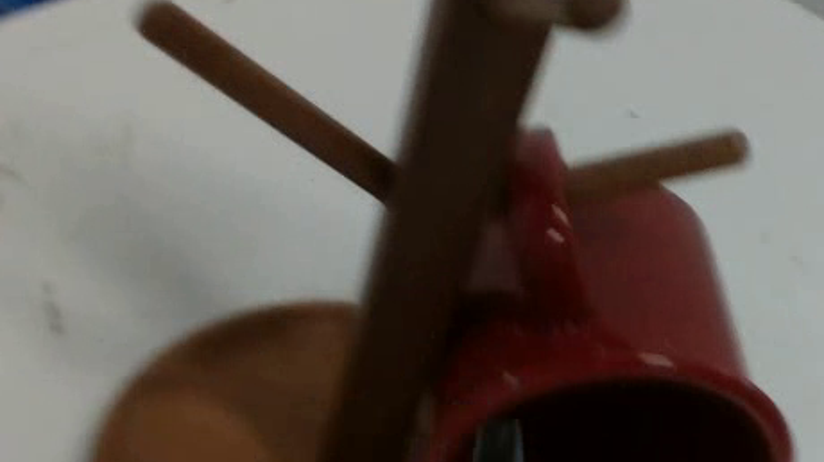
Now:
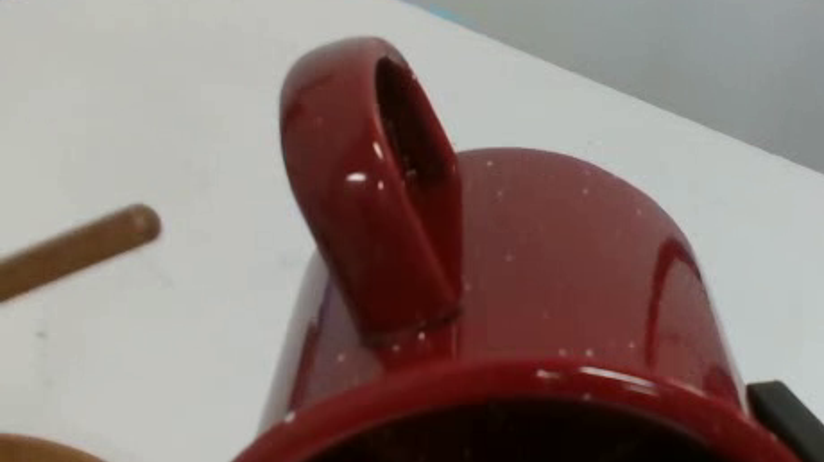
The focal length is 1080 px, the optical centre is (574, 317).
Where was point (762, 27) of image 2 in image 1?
out of view
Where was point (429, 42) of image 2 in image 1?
out of view
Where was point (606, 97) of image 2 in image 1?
out of view
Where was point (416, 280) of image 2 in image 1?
moved
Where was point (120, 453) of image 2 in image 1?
hidden
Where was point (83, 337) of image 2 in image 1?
hidden
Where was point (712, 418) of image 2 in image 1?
moved
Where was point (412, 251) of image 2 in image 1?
moved
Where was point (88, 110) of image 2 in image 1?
hidden
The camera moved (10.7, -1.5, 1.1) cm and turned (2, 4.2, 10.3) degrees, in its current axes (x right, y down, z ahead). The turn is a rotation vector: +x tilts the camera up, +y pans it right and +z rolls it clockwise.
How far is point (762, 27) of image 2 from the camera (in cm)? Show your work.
Same point in image 1: out of view, so can't triangulate
Estimated depth ≈ 104.0 cm
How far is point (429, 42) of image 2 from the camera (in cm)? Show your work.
Same point in image 1: out of view, so can't triangulate
Estimated depth ≈ 65.9 cm
